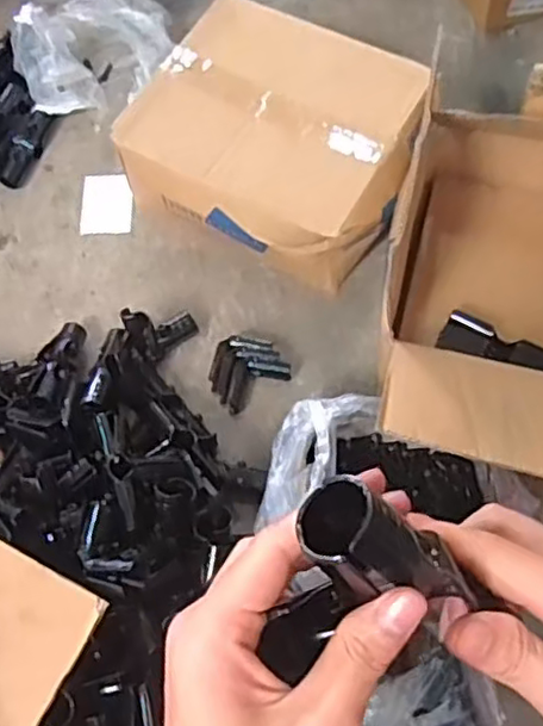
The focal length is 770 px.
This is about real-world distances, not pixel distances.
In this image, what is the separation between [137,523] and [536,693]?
0.516 meters

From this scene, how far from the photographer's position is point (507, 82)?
110.1cm

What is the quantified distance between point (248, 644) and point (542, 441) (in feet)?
1.627

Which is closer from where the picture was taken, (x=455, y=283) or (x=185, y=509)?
(x=185, y=509)

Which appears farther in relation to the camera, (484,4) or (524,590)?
(484,4)

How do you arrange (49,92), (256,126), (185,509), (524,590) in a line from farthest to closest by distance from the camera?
(49,92) > (256,126) > (185,509) > (524,590)

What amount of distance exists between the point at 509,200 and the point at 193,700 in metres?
0.806

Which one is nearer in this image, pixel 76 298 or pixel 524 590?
pixel 524 590

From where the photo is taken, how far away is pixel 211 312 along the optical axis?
967 millimetres

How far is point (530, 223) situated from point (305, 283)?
0.275 m

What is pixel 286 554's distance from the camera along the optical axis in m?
0.273

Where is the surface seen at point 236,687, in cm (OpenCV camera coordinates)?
(-1.2, 11.0, 25.5)

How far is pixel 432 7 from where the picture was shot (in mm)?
1201

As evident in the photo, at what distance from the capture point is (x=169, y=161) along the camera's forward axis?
0.909 m

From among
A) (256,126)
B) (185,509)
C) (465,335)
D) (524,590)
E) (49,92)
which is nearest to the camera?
(524,590)

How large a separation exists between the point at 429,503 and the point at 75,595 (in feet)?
1.232

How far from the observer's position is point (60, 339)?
2.974 ft

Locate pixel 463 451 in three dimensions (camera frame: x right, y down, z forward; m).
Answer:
(0.168, 0.078, 0.669)

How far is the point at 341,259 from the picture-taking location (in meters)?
0.935

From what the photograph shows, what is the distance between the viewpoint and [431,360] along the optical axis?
2.410 feet

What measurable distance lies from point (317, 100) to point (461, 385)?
0.456 meters

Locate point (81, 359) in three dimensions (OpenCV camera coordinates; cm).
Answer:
(-22.3, -0.3, 90.3)

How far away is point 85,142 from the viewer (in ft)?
3.590
